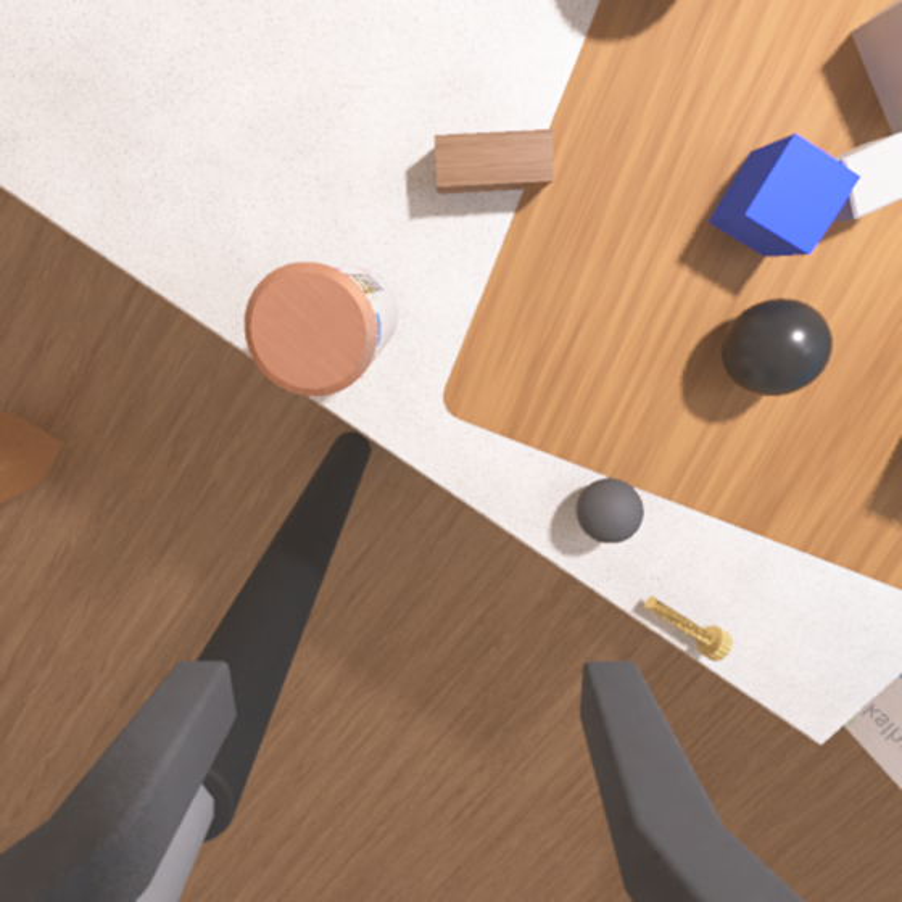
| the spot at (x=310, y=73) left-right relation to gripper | left |
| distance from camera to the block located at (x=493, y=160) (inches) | 11.9 |
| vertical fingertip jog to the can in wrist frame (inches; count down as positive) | -1.7 |
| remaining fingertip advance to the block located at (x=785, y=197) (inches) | 9.9 |
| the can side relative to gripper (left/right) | left |
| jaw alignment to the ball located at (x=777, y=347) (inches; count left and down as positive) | (-7.1, -0.9) |
